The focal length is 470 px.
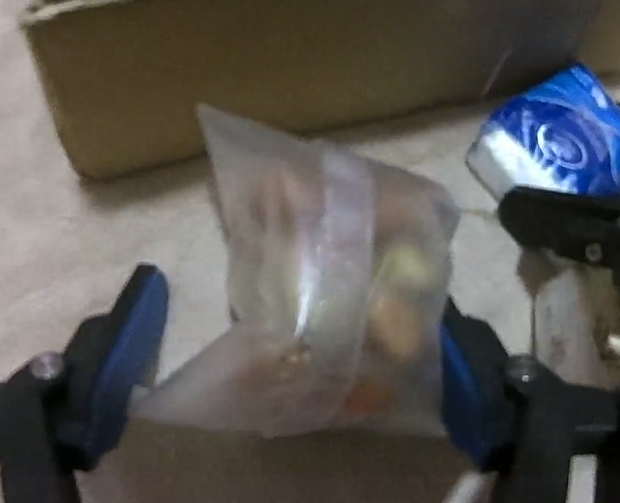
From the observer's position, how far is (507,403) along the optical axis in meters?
0.08

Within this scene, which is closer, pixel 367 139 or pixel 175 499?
pixel 175 499

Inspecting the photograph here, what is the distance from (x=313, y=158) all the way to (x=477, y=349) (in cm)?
5.4

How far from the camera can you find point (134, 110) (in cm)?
10.8

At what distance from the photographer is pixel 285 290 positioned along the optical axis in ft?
0.31

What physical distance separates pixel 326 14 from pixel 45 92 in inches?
2.75

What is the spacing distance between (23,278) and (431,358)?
111 millimetres

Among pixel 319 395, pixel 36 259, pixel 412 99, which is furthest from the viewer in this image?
pixel 412 99

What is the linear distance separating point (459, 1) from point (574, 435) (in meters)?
0.11

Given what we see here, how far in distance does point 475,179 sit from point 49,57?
0.13 m

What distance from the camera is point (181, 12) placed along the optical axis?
84 millimetres

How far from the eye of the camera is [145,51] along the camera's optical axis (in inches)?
3.59

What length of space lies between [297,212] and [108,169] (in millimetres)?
67

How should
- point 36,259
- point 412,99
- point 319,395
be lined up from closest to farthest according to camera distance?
point 319,395 < point 36,259 < point 412,99

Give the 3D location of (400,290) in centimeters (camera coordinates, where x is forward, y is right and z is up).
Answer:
(9.8, 1.9, -0.9)

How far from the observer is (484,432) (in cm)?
7.5

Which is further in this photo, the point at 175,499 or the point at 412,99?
the point at 412,99

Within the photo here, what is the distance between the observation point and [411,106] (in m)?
0.15

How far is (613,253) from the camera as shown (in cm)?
10.1

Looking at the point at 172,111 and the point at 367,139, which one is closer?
the point at 172,111

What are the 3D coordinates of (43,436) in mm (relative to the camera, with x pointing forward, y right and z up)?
(62, -41, -32)

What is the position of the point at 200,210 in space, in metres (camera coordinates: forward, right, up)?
(0.133, -0.032, 0.012)

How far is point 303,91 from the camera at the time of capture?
4.87 inches
